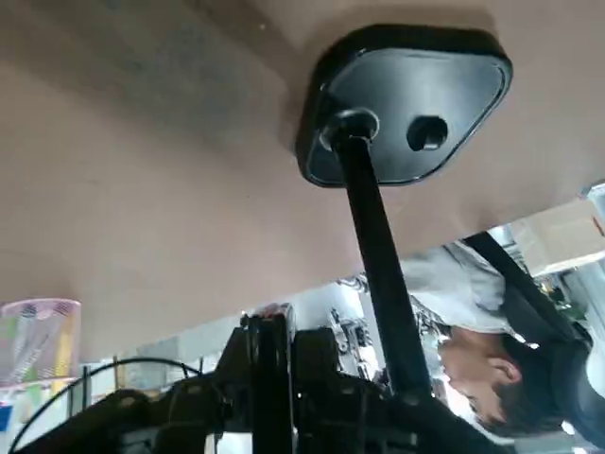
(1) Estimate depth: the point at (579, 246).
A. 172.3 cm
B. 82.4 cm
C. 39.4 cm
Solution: A.
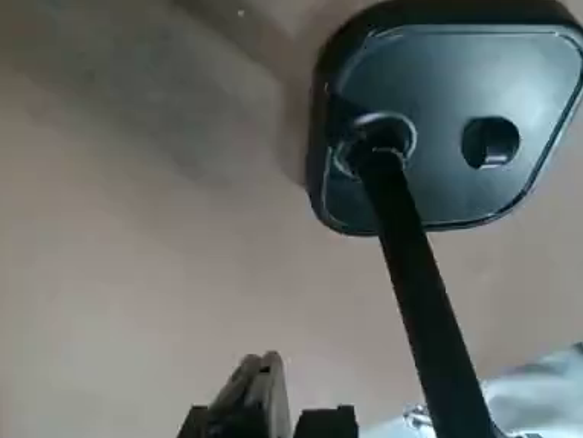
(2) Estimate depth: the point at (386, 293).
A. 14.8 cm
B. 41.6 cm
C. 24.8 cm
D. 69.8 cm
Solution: B.
